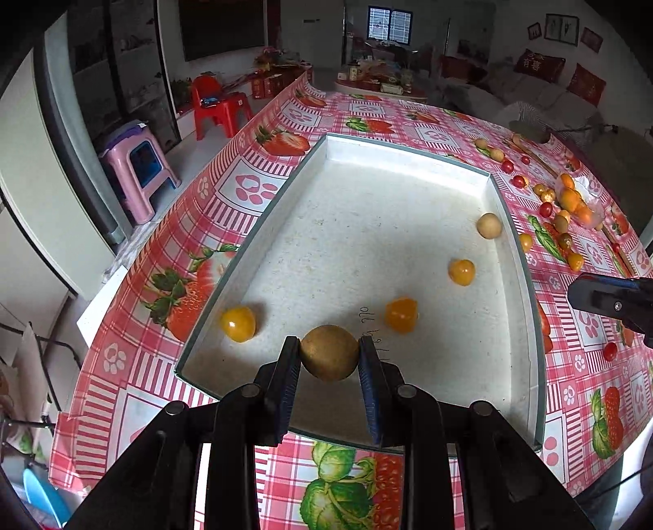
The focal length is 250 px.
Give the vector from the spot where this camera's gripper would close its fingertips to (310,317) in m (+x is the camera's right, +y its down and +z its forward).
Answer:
(-0.012, -0.009, 0.032)

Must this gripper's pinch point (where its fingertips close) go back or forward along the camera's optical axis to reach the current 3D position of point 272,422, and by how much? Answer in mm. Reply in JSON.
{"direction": "back", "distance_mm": 62}

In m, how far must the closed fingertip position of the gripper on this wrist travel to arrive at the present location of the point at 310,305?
0.04

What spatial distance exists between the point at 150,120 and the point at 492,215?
78.93 inches

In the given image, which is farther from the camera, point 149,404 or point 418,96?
point 418,96

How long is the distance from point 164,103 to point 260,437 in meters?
2.11

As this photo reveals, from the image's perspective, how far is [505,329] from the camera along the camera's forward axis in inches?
6.29

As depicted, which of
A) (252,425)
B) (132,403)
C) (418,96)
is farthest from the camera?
(418,96)

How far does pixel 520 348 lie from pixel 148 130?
1.51 metres

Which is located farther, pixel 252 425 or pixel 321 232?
pixel 321 232

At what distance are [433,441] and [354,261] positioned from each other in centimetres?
14.9

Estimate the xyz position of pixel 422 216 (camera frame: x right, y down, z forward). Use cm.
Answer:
(9.1, -6.1, 23.0)

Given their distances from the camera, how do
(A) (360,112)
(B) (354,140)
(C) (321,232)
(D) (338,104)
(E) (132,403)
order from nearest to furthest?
(E) (132,403)
(C) (321,232)
(B) (354,140)
(A) (360,112)
(D) (338,104)

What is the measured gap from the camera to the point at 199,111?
1.43 m

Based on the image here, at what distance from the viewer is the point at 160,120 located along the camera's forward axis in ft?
4.11

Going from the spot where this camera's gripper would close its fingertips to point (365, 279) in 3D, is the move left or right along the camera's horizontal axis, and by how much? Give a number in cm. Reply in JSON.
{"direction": "right", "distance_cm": 2.7}

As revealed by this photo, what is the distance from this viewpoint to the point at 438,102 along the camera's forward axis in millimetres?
2511

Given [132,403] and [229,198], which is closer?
[132,403]

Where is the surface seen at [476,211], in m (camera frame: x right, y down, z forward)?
(0.167, -0.077, 0.244)

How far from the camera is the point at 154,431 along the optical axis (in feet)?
0.17

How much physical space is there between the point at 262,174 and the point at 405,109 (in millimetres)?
439

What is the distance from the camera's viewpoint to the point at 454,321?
0.537ft

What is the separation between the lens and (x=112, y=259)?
0.89m

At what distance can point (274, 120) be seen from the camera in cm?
32.1

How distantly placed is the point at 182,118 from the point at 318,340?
7.088ft

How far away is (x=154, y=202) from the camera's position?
113.4cm

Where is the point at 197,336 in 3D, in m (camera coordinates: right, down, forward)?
(-0.072, 0.031, 0.122)
